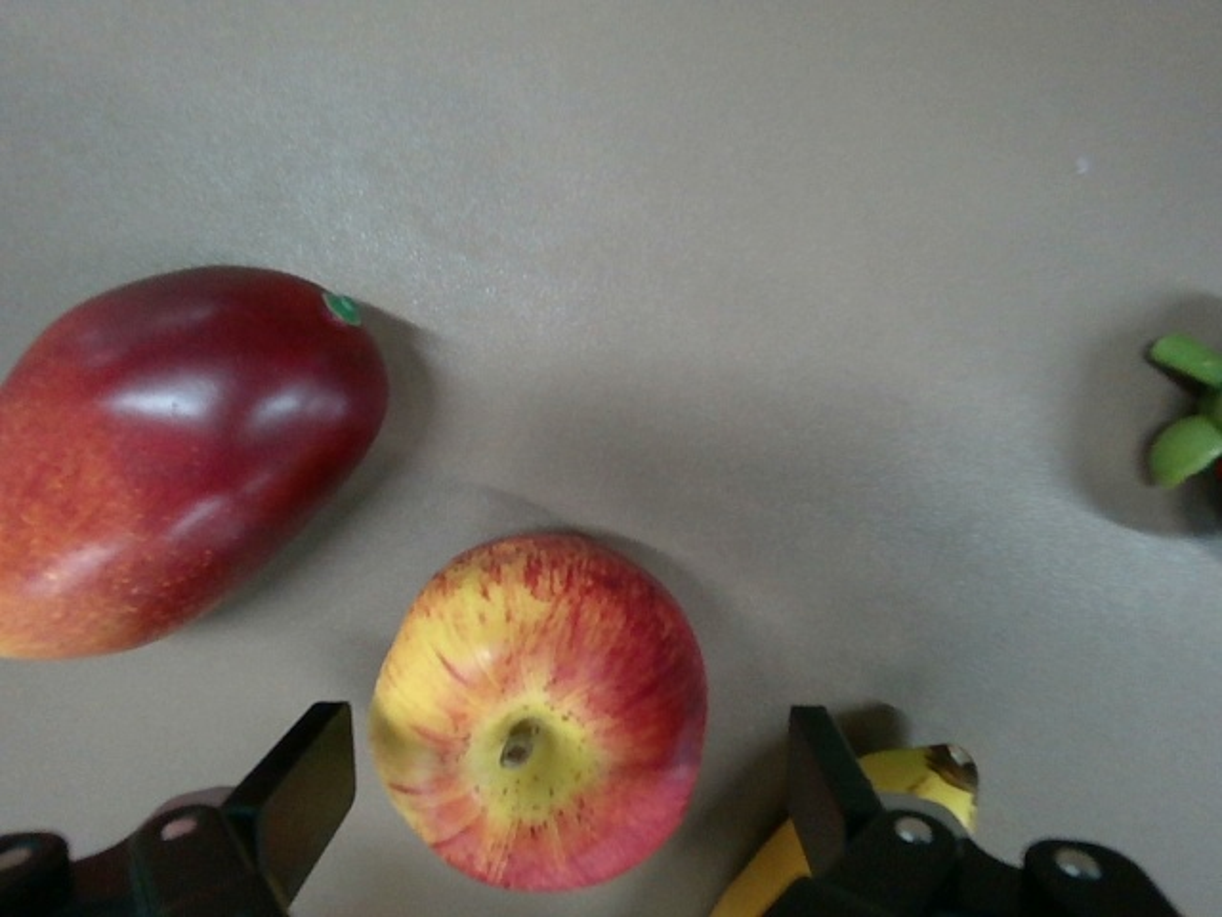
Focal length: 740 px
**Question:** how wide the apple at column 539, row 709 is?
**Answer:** approx. 6.7 centimetres

